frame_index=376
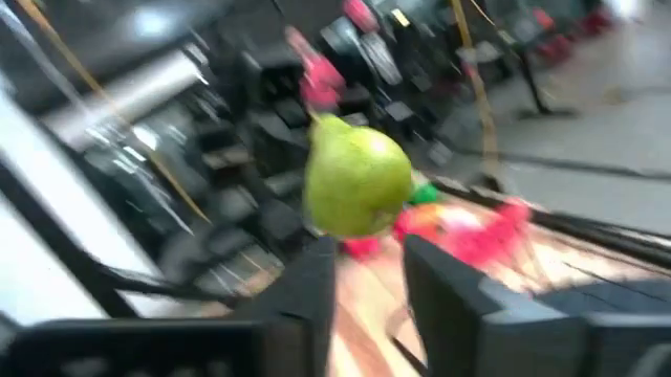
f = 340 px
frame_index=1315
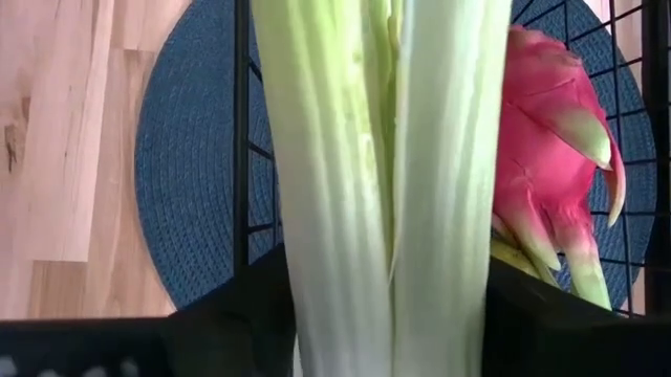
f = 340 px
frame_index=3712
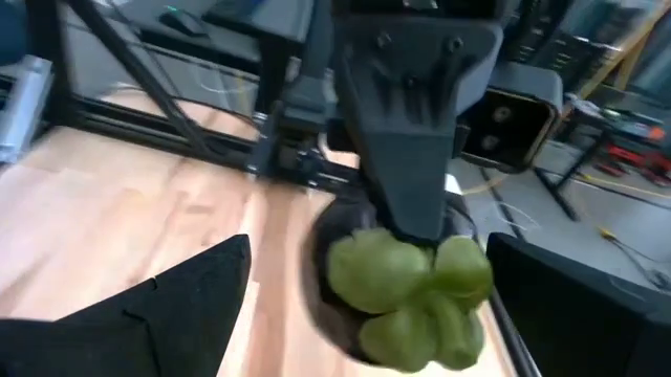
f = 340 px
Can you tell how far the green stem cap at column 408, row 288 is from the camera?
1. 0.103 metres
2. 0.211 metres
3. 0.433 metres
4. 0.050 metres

1.

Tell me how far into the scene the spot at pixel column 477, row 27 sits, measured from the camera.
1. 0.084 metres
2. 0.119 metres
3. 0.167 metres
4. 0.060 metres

2.

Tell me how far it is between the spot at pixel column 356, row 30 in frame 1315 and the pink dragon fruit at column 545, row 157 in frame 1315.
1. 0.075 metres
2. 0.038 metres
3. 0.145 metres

3.

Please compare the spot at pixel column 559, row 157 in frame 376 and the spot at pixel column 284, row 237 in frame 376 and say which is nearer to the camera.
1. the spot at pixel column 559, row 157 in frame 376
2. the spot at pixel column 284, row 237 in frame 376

2.

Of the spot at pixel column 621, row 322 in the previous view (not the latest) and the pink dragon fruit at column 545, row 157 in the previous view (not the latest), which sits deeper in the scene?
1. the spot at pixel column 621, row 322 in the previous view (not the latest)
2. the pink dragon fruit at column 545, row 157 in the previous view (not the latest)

2.

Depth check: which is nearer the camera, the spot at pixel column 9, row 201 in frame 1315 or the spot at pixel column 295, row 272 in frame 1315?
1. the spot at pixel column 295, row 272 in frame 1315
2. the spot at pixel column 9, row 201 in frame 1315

1.

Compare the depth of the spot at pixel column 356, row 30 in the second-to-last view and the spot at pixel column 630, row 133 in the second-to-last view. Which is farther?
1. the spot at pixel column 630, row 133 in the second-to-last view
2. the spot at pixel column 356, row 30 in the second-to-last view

1.

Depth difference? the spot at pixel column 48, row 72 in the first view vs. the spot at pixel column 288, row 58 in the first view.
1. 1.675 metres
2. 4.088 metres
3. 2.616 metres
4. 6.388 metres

3.

